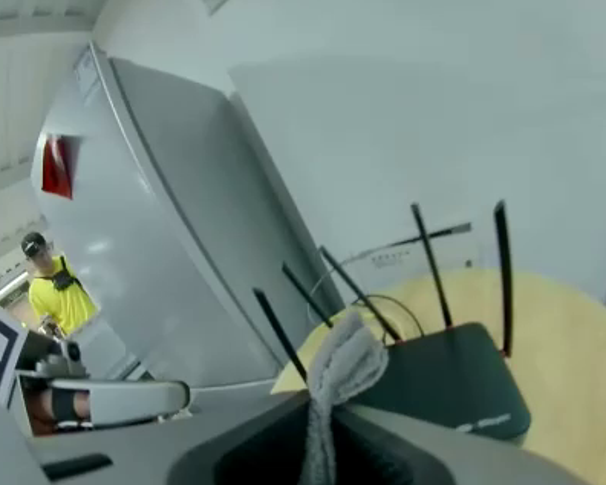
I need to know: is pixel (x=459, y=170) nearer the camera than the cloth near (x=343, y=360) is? no
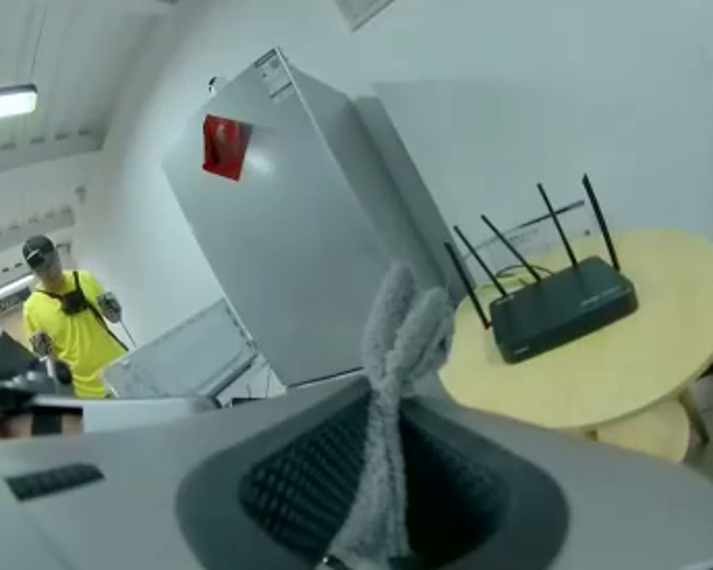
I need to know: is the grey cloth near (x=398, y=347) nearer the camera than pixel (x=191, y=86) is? yes
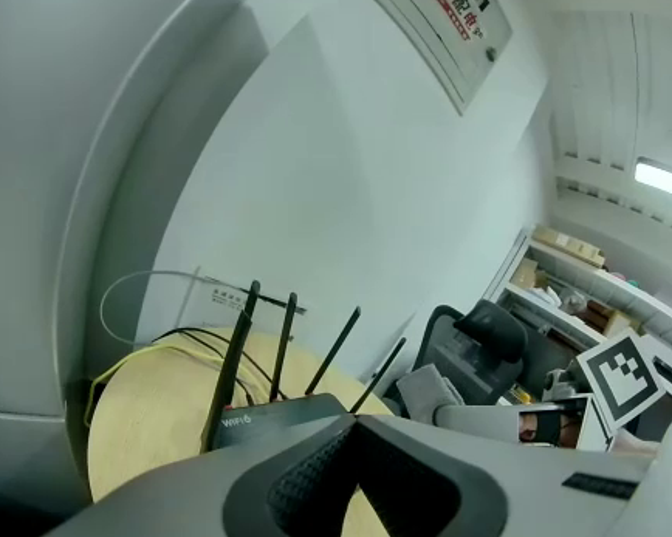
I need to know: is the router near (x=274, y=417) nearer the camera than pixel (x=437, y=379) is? no
